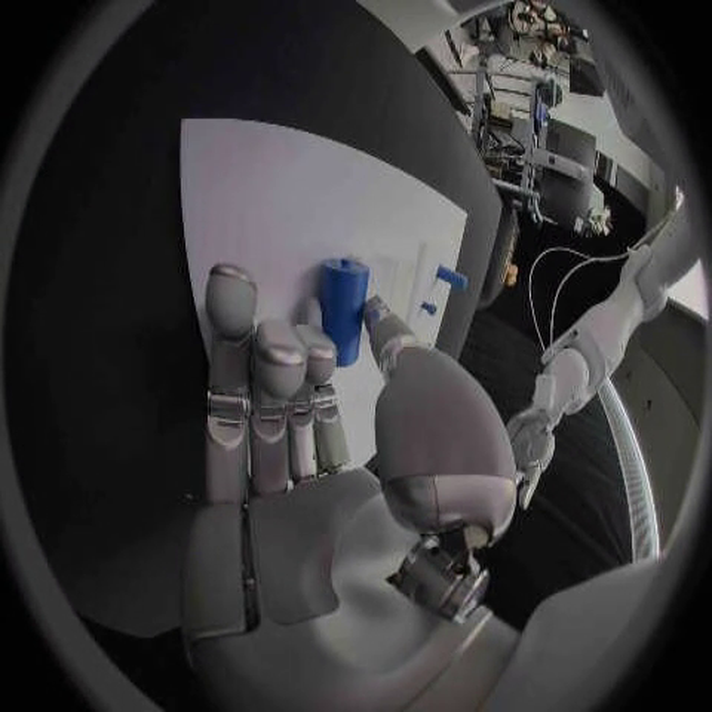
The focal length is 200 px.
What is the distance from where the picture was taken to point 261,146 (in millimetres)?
76

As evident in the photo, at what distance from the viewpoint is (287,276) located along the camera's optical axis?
120 millimetres

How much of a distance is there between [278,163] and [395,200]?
11.1cm

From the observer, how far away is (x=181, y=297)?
0.081m

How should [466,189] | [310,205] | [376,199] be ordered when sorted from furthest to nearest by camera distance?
[466,189], [376,199], [310,205]

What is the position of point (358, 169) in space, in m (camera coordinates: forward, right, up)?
(0.121, 0.006, 0.108)

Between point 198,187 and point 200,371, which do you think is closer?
point 198,187

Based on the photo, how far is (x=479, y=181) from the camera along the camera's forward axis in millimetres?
290

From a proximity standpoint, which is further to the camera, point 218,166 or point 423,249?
point 423,249

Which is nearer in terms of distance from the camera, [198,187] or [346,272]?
[198,187]

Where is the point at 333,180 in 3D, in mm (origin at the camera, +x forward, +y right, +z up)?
(112, -12, 93)

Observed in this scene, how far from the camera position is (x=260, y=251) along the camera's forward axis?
0.101 m

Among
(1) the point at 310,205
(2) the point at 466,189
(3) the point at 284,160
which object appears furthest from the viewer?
(2) the point at 466,189

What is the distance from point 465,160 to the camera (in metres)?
0.224

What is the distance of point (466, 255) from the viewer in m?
0.365

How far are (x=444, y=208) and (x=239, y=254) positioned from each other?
0.251 meters

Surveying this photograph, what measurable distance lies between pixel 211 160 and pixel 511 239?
1.802 m

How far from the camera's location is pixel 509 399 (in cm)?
128.1

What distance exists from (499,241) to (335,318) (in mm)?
1611

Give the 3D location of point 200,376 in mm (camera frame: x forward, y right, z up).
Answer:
(105, -95, -10)

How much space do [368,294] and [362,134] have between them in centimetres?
10.9

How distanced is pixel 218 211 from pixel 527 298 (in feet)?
11.779

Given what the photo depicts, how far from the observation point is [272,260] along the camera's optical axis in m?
0.108
